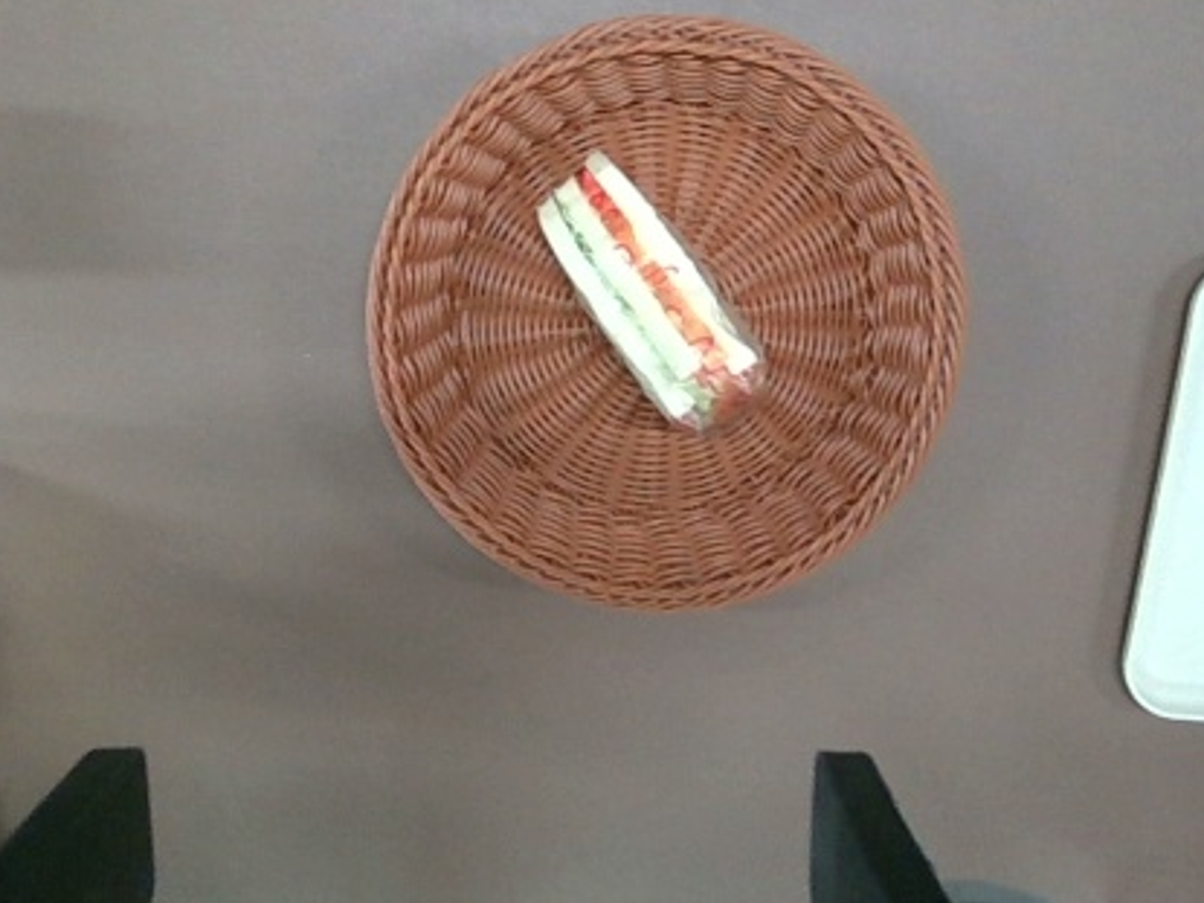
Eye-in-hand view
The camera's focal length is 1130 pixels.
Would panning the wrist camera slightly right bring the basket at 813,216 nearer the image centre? Yes
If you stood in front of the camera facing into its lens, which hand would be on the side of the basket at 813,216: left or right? Left
